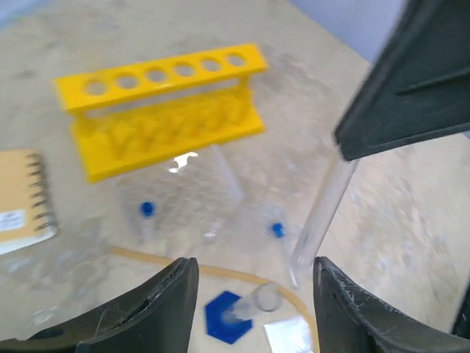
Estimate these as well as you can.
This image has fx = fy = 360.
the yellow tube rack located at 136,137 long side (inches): 8.8
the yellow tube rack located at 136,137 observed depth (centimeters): 43.7
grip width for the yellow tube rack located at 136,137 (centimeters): 11.1
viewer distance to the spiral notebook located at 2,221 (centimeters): 36.3
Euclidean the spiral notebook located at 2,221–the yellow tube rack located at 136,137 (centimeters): 16.4
